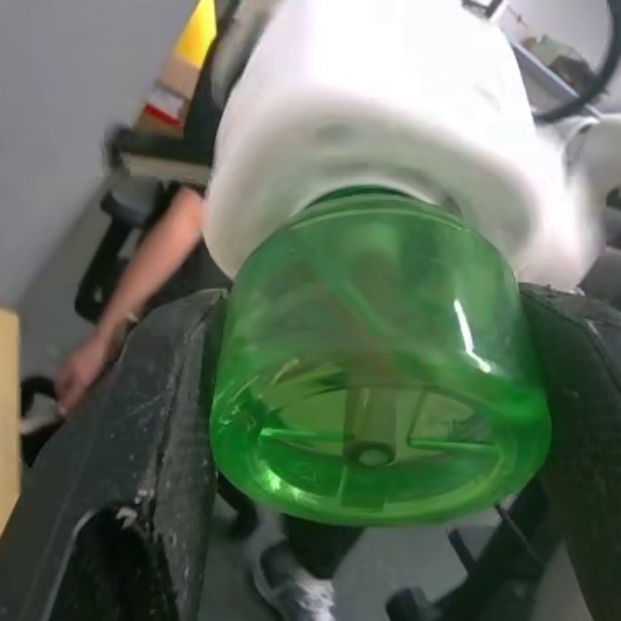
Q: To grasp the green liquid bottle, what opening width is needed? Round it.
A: 0.04 meters
